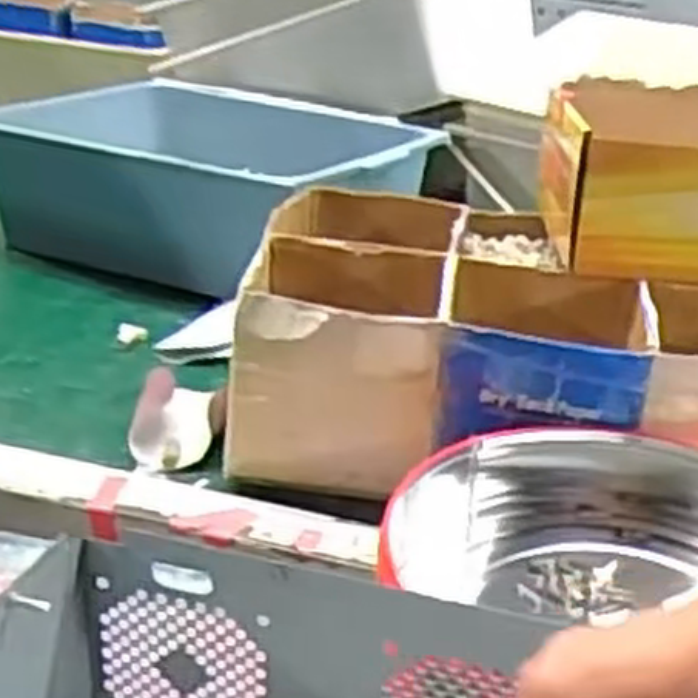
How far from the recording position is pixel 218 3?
130.8 cm

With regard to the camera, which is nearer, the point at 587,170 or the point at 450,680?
the point at 450,680

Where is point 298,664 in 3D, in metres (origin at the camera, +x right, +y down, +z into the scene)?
(-0.021, 0.129, 0.497)

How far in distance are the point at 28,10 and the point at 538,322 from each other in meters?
0.987

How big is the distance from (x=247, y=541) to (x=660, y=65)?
917 millimetres

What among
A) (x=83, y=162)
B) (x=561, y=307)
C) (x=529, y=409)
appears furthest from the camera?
(x=83, y=162)

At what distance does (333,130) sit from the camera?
4.048ft

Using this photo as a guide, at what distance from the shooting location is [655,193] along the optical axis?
0.776m

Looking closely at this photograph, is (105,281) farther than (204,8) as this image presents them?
No

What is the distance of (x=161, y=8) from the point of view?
1367 mm

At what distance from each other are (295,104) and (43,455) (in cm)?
62.3

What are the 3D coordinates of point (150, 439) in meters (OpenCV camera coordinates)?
(-0.126, 0.059, 0.799)

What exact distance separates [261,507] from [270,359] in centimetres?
8.7

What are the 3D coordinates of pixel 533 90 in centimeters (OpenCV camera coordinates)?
(20.9, -29.0, 139.5)

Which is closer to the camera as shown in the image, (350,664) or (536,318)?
(350,664)

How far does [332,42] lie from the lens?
125.2 centimetres

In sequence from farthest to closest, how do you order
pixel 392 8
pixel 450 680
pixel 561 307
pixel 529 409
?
pixel 392 8
pixel 561 307
pixel 529 409
pixel 450 680

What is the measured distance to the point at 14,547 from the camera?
69.0cm

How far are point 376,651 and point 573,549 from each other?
23.7cm

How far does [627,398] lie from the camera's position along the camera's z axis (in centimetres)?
70.2

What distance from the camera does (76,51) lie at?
1.524m

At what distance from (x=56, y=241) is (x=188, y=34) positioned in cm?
29.3

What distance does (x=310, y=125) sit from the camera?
1243mm
